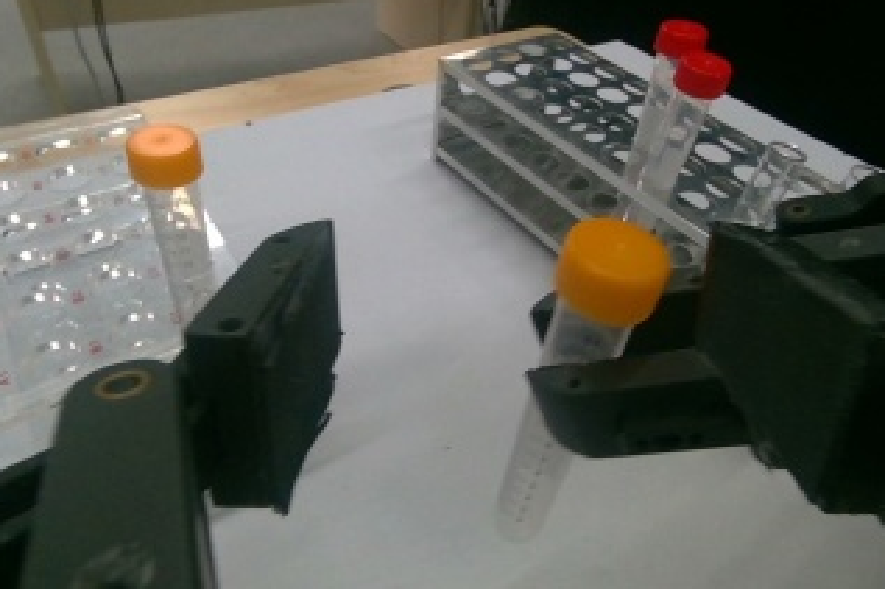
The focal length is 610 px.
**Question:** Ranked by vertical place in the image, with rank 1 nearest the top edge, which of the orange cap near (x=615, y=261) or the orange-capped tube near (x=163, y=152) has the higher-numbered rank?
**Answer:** The orange cap.

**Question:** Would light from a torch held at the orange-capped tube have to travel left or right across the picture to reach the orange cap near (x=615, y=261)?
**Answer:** Right.

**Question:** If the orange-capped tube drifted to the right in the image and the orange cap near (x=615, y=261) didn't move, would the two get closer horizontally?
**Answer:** Yes.

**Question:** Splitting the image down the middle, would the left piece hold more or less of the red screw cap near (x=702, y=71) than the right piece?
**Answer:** Less.

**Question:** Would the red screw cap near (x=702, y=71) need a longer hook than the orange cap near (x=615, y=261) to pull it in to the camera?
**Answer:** Yes.

